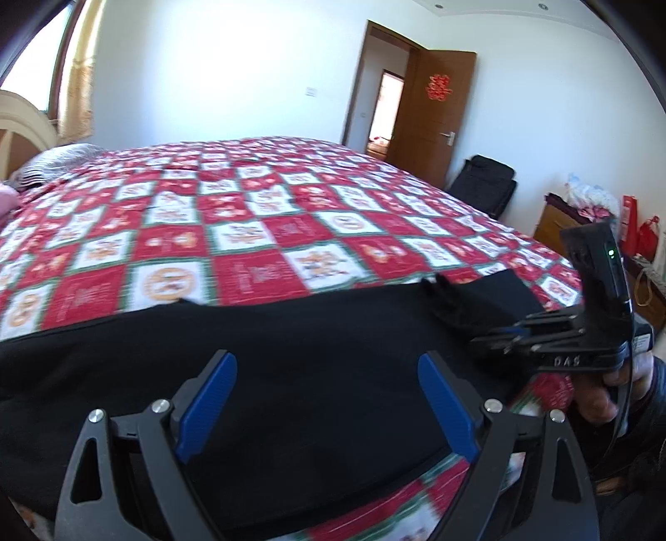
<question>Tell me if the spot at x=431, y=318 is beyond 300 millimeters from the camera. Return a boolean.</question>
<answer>False</answer>
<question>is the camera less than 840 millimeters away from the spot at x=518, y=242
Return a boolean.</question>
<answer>True</answer>
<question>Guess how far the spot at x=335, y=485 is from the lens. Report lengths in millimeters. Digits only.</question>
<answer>109</answer>
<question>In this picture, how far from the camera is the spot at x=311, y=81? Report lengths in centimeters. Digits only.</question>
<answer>186.3</answer>
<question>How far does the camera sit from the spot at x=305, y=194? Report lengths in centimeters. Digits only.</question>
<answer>49.1</answer>
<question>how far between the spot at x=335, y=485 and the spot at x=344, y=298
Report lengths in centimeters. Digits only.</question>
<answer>14.8</answer>
